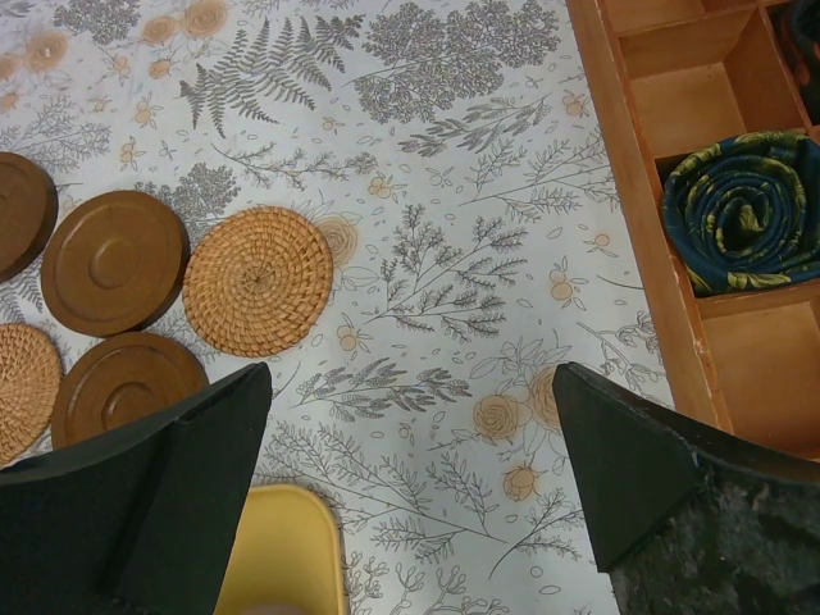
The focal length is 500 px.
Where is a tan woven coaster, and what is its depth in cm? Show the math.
Position in the image: (260, 272)
Edges: (223, 350), (292, 212)
Span in the image = sqrt((292 - 223)^2 + (350 - 212)^2) = 154 px
Physical span: about 10.4 cm
Distance = focal length * physical span / span in the image = 500 * 10.4 / 154 = 33.8 cm
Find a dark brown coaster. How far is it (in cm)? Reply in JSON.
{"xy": [27, 188], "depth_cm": 38.2}
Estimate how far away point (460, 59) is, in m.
0.36
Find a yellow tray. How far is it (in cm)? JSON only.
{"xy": [286, 557], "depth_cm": 29.5}
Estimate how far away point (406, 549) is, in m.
0.29
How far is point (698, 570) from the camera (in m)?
0.07
